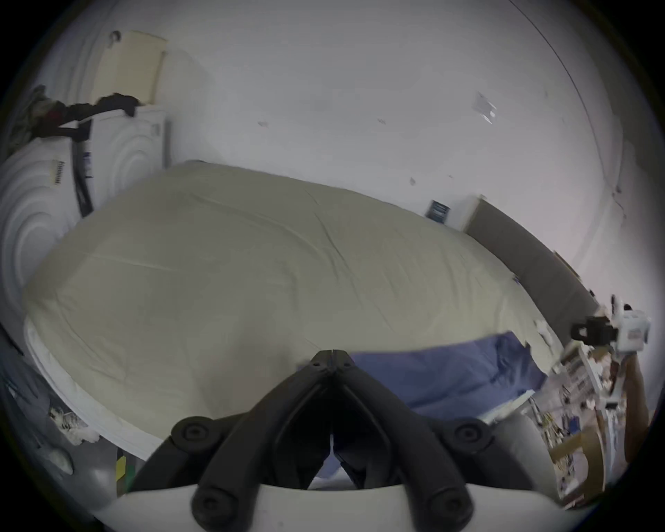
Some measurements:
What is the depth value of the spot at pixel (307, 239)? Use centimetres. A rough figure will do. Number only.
53
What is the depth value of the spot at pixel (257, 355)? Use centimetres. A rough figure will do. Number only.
25
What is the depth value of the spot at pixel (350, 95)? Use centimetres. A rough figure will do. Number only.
82
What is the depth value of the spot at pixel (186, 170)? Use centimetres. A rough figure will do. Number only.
76
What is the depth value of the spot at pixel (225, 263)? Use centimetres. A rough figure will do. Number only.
37
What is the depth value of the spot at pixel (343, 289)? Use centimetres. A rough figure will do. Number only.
42
